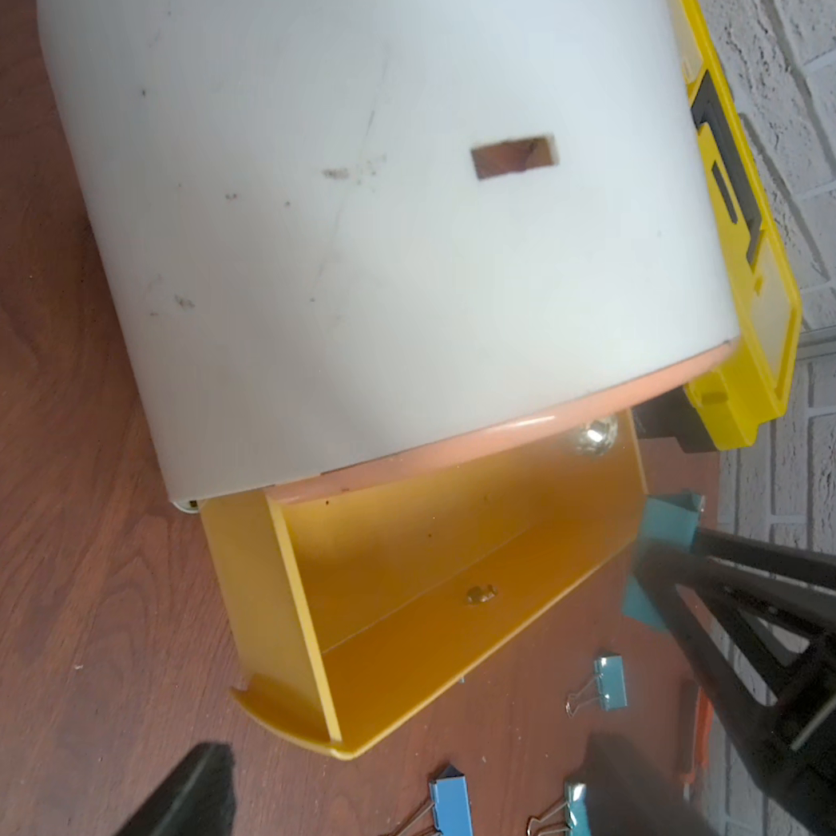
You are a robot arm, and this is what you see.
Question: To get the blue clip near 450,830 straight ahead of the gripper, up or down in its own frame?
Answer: Down

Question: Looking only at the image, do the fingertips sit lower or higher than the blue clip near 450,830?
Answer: Higher

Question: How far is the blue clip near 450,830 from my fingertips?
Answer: Approx. 37.8 centimetres

